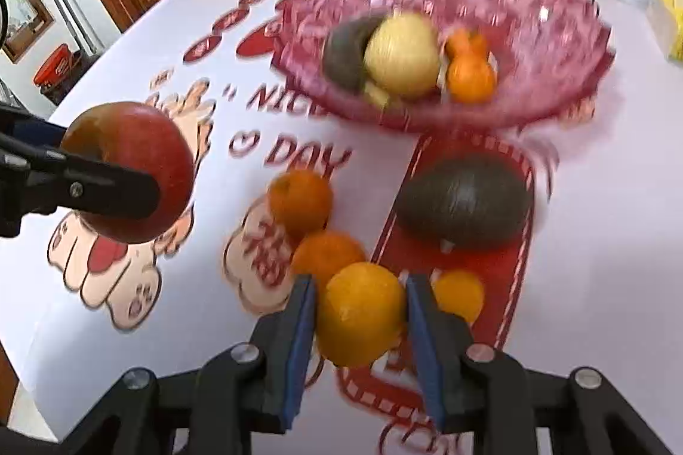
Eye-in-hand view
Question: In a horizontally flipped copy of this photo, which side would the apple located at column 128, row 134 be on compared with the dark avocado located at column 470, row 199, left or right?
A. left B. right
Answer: B. right

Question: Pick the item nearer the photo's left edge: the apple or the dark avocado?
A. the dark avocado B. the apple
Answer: B. the apple

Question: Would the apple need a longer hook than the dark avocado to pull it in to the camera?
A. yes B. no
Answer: B. no

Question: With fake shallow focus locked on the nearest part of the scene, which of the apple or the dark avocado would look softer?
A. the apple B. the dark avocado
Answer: B. the dark avocado

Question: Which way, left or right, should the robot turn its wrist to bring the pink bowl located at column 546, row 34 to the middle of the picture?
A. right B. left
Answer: A. right

